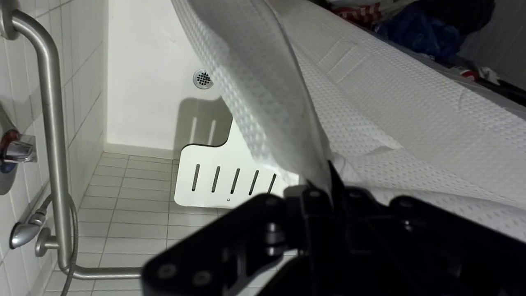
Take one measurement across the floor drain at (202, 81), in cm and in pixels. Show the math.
True size ≈ 10.4 cm
Endpoints: (196, 71), (207, 88)
Size in pixels = √((207 - 196)² + (88 - 71)²) = 20 px
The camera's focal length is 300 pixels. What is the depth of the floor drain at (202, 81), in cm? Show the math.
Distance = focal length × true size / size in pixels = 300 × 10.4 / 20 = 156.0 cm
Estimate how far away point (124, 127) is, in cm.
165.2
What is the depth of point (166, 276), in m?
0.080
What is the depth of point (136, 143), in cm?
171.5
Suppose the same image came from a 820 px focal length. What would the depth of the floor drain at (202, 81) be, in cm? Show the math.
Distance = focal length × true size / size in pixels = 820 × 10.4 / 20 = 426.4 cm
